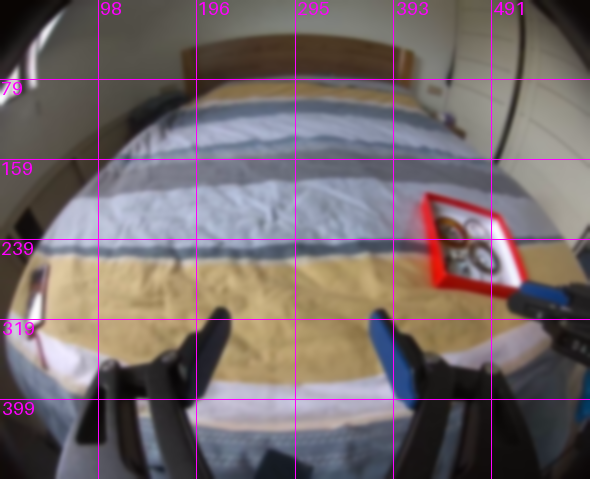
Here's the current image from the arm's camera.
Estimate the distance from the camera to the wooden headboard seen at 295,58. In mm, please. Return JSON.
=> {"estimate_mm": 1258}
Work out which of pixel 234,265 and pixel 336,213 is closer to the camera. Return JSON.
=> {"estimate": "pixel 234,265"}
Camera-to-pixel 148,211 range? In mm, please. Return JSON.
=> {"estimate_mm": 385}
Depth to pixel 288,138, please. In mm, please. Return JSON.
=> {"estimate_mm": 617}
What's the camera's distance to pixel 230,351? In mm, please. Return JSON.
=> {"estimate_mm": 231}
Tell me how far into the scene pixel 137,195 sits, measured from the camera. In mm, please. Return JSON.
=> {"estimate_mm": 423}
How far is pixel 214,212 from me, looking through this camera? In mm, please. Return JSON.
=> {"estimate_mm": 385}
